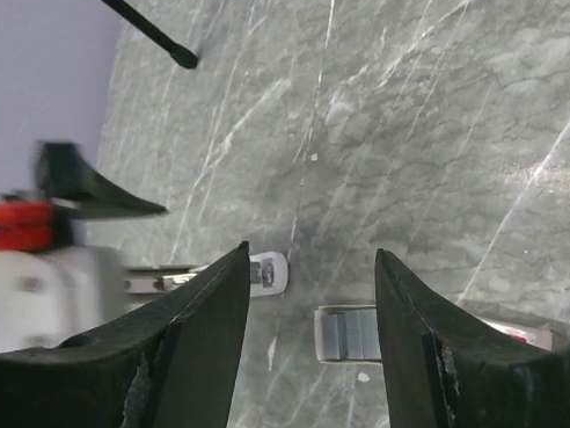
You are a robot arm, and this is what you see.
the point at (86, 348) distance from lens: 7.3 cm
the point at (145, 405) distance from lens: 6.9 cm
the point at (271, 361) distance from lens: 32.4 cm
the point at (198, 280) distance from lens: 11.5 cm
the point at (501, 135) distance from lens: 20.2 cm
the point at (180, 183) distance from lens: 47.3 cm
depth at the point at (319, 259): 29.5 cm
